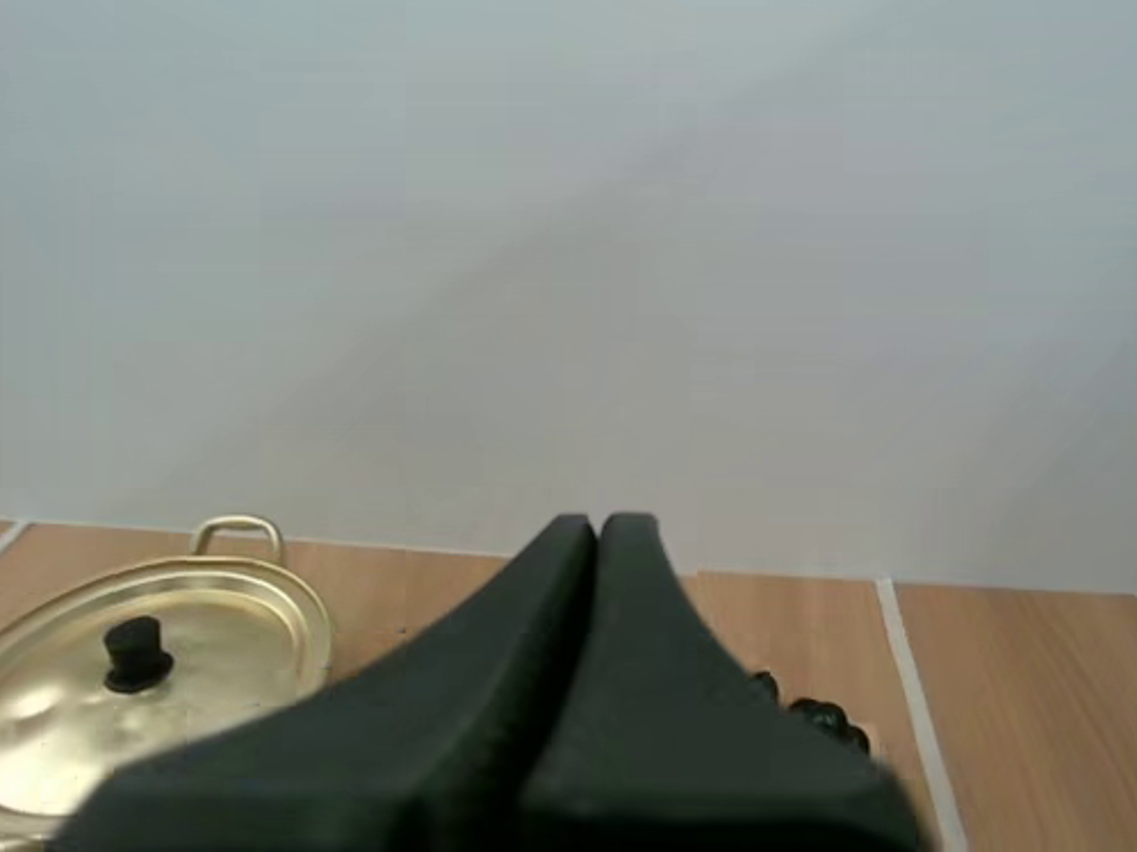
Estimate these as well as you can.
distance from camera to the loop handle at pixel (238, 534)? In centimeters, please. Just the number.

62.4

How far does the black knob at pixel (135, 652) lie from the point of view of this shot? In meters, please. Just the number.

0.402

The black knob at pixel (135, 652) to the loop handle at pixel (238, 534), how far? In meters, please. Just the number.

0.232

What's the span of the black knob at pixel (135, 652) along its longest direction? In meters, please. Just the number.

0.034

